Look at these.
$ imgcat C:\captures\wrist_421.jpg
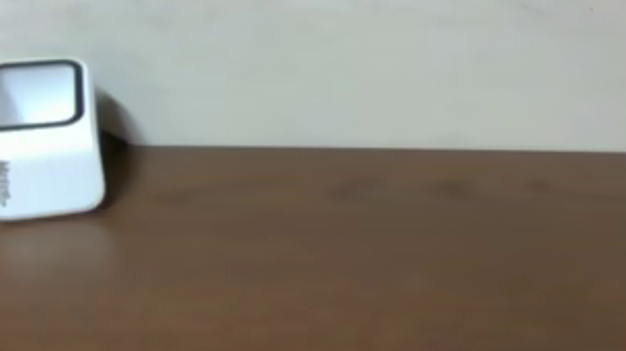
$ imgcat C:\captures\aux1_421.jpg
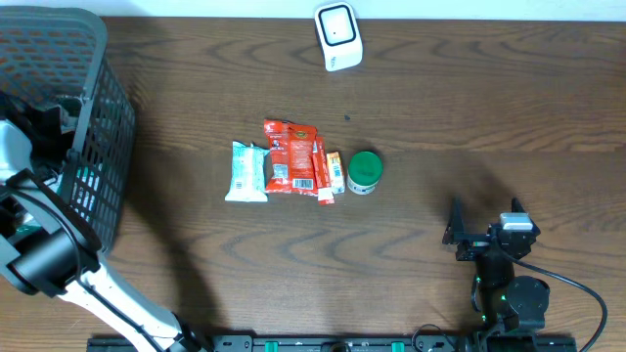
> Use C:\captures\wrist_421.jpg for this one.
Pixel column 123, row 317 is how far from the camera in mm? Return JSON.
{"answer_mm": 391}
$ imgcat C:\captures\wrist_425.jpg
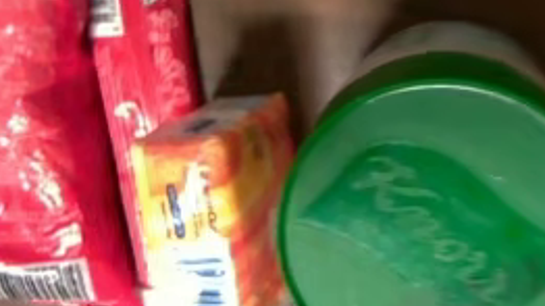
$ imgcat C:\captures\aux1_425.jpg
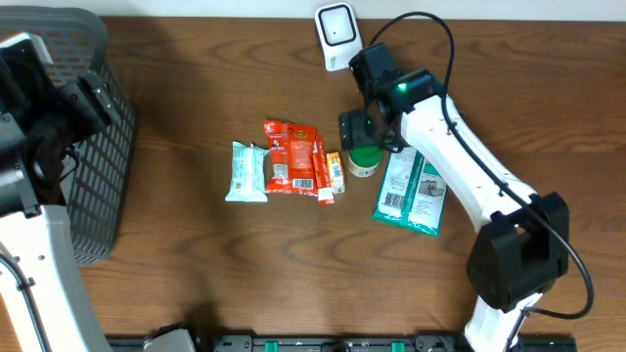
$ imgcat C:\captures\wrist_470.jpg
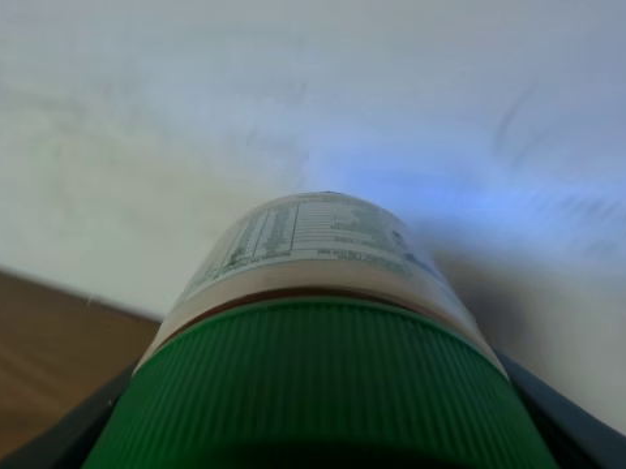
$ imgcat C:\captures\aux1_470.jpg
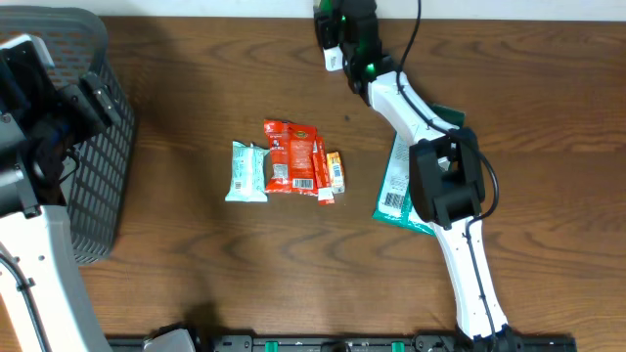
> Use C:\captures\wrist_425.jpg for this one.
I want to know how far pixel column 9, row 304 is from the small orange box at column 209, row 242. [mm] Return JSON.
{"answer_mm": 121}
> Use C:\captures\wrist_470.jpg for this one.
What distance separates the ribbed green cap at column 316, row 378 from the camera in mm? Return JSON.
{"answer_mm": 56}
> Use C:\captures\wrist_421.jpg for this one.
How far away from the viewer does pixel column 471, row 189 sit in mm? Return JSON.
{"answer_mm": 539}
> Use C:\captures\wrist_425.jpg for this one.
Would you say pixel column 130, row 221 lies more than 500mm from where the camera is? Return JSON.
{"answer": false}
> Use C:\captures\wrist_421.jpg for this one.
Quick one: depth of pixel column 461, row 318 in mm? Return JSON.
{"answer_mm": 384}
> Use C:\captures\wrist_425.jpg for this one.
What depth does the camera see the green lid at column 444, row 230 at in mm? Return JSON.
{"answer_mm": 127}
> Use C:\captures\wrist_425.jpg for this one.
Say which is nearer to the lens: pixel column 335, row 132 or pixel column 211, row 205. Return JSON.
{"answer": "pixel column 335, row 132"}
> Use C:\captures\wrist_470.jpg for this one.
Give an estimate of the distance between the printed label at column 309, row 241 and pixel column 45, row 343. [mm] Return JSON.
{"answer_mm": 238}
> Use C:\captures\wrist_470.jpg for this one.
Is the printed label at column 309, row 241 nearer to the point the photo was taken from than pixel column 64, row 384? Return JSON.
{"answer": true}
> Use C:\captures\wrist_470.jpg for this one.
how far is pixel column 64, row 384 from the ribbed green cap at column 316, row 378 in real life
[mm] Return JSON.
{"answer_mm": 234}
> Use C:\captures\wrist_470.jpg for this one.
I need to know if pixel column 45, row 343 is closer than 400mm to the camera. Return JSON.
{"answer": true}
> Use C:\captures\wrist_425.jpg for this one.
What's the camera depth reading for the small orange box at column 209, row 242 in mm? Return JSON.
{"answer_mm": 177}
